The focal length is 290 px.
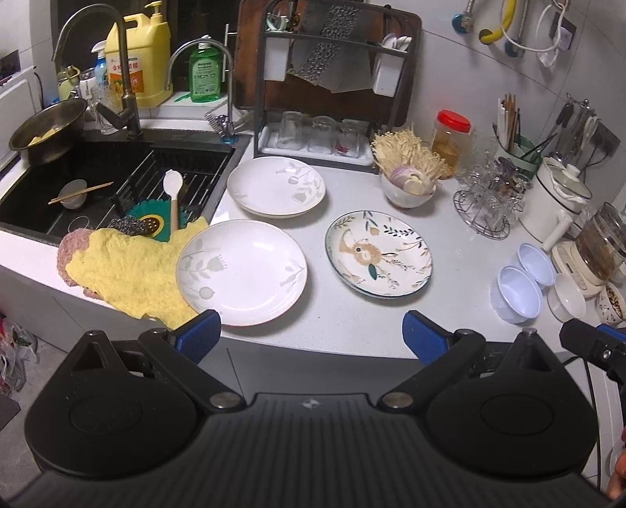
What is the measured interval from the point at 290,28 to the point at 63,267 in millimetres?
596

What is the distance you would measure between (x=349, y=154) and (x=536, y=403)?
0.692 m

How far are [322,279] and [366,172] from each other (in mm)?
336

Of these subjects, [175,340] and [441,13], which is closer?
[175,340]

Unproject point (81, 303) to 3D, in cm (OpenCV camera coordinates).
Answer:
(-37.1, 9.4, 35.7)

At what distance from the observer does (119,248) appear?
0.408 meters

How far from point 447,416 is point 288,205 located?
0.515m

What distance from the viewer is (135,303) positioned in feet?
1.186

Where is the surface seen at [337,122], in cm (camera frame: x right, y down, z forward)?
(6.1, -29.3, 65.6)

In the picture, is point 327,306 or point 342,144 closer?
point 327,306

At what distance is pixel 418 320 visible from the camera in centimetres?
12.3

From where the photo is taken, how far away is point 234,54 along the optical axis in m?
0.575

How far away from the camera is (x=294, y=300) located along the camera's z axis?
38.1 centimetres

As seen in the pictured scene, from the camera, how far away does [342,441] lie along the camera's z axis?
47 millimetres

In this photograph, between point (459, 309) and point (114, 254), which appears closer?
point (114, 254)

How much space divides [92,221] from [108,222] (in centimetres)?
29.4

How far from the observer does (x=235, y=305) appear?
1.287 feet

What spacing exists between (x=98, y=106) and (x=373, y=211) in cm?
72.6

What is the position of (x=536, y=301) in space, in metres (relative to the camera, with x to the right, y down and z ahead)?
(0.431, 0.109, 0.435)

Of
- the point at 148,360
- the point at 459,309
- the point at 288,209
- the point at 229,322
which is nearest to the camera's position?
the point at 148,360

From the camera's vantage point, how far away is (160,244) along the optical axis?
0.445 metres

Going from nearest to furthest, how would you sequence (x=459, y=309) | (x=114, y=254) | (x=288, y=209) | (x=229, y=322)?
(x=229, y=322) → (x=114, y=254) → (x=459, y=309) → (x=288, y=209)

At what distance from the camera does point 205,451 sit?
0.137 ft
